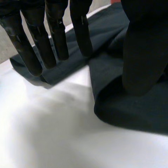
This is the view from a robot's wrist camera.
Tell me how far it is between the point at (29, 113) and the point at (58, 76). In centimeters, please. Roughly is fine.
About 8 cm
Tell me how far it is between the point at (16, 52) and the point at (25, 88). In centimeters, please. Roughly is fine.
About 43 cm
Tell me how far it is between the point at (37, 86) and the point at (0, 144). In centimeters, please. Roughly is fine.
About 12 cm
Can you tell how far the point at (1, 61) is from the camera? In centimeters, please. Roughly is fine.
About 58 cm
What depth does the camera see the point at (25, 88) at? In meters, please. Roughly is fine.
About 0.27 m
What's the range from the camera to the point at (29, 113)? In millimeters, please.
About 198 mm
